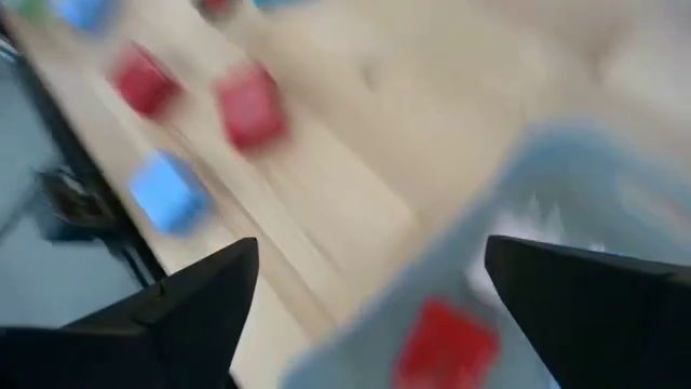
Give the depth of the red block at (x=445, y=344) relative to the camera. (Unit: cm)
20.4 cm.
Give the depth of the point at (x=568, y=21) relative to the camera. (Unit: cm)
23.5 cm.
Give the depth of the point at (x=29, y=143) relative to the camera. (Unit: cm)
40.8 cm.
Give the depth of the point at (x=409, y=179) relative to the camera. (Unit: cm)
25.2 cm.
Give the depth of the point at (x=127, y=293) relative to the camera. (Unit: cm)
31.8 cm.
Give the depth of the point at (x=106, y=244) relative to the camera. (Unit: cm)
32.9 cm.
